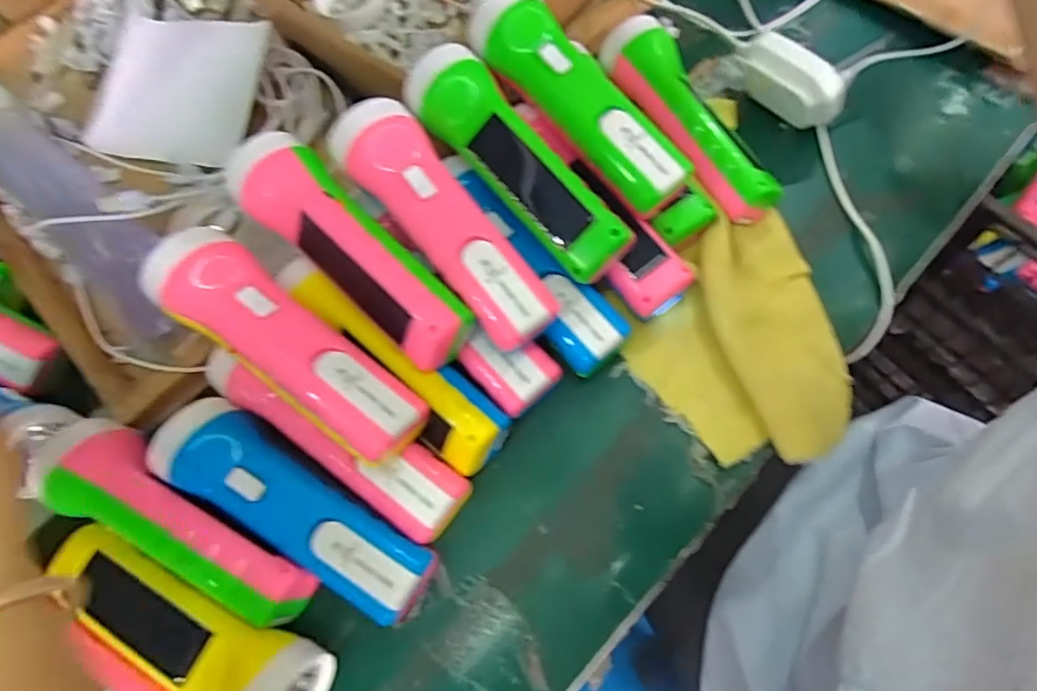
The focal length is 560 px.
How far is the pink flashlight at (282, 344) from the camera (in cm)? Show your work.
Opposite edges: (156, 243), (415, 438)
Physical size ≈ 17.7 cm
Size in the image = √((415 − 156)² + (438 − 243)²) = 324 px
Distance = focal length × physical size ÷ size in the image = 560 × 17.7 ÷ 324 = 30.6 cm
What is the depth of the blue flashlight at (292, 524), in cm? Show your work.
Opposite edges: (165, 420), (421, 590)
Physical size ≈ 17.4 cm
Size in the image = √((421 − 165)² + (590 − 420)²) = 307 px
Distance = focal length × physical size ÷ size in the image = 560 × 17.4 ÷ 307 = 31.7 cm
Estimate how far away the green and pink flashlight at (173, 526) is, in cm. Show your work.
Opposite edges: (44, 440), (314, 594)
Physical size ≈ 17.0 cm
Size in the image = √((314 − 44)² + (594 − 440)²) = 311 px
Distance = focal length × physical size ÷ size in the image = 560 × 17.0 ÷ 311 = 30.6 cm
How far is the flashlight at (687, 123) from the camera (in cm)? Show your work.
Opposite edges: (617, 26), (770, 208)
Physical size ≈ 16.5 cm
Size in the image = √((770 − 617)² + (208 − 26)²) = 238 px
Distance = focal length × physical size ÷ size in the image = 560 × 16.5 ÷ 238 = 38.8 cm
